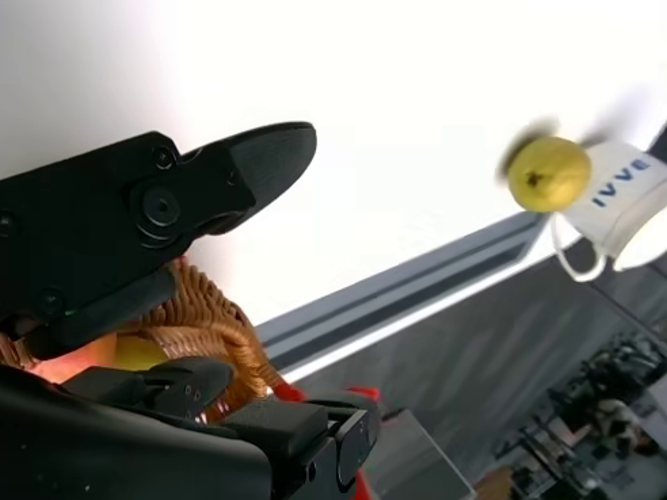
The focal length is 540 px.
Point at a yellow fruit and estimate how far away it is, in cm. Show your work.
Pixel: (548, 174)
Edges: (548, 137), (548, 212)
Span in pixels = 212 - 137 = 75 px
True span ≈ 5.5 cm
Distance = focal length × true span / span in pixels = 540 × 5.5 / 75 = 39.6 cm
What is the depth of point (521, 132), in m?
0.397
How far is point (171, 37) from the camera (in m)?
0.214
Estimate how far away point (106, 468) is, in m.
0.061
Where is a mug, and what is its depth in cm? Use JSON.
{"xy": [636, 210], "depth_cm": 42.0}
